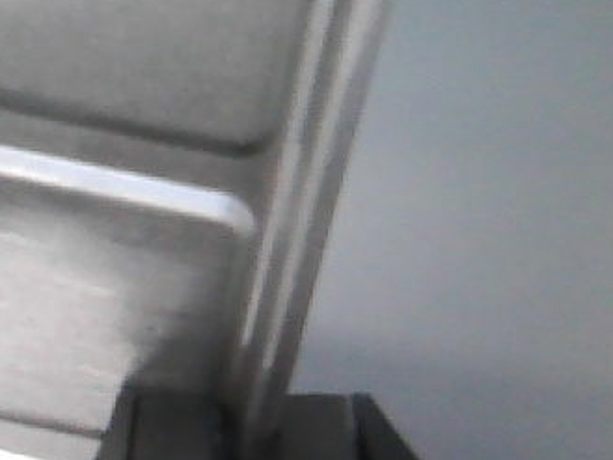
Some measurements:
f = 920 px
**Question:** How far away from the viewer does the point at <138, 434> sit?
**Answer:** 99 mm, roughly.

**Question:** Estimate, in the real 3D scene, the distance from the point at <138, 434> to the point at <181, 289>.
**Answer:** It comes to 24 mm.

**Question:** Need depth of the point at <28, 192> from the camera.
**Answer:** About 113 mm from the camera.

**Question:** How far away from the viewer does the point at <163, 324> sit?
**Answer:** About 120 mm from the camera.

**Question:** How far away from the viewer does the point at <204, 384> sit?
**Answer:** About 122 mm from the camera.

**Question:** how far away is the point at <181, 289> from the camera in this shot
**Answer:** About 118 mm.

